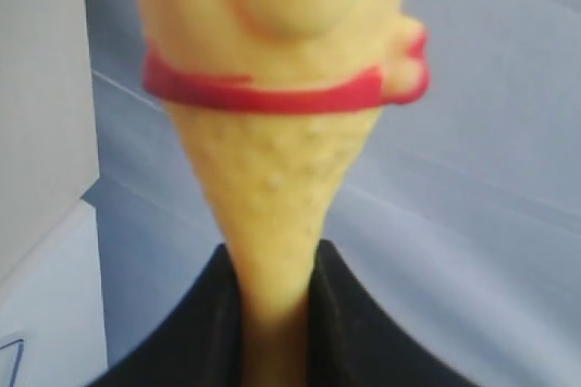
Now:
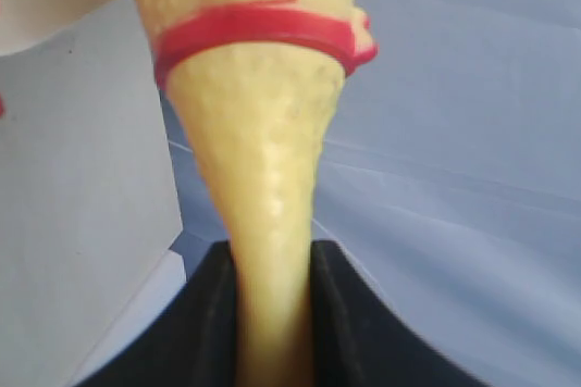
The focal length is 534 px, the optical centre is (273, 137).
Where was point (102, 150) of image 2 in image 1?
[5, 75]
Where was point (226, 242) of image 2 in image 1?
on the gripper
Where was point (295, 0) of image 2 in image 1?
moved
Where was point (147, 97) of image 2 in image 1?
[71, 16]
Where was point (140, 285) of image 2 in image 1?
[42, 237]
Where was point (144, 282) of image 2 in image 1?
[46, 233]
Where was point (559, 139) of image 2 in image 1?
[542, 133]
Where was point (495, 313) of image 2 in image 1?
[428, 301]
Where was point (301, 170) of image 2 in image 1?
moved
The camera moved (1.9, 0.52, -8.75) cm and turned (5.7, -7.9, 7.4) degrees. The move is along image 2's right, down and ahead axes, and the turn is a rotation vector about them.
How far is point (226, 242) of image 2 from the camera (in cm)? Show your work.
Same point in image 1: it moves with the camera, so can't triangulate
Depth by eye: about 11.4 cm
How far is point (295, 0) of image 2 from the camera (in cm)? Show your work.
Same point in image 1: it moved, so can't triangulate
Depth by eye: about 10.0 cm
